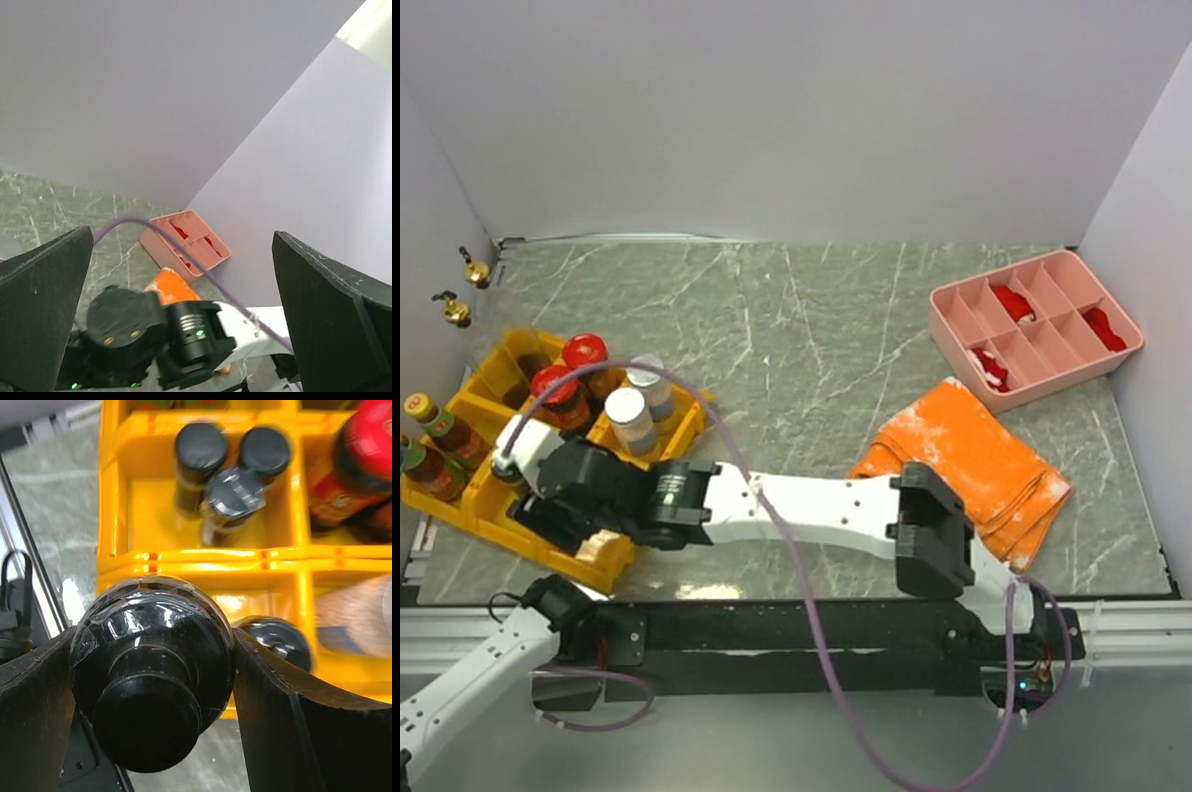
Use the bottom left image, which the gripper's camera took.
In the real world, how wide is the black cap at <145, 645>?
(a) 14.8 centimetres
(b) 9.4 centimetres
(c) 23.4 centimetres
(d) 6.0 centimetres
d
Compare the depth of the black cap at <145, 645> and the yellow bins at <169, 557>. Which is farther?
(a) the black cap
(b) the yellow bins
b
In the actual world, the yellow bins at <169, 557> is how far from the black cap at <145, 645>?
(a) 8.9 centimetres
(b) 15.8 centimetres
b
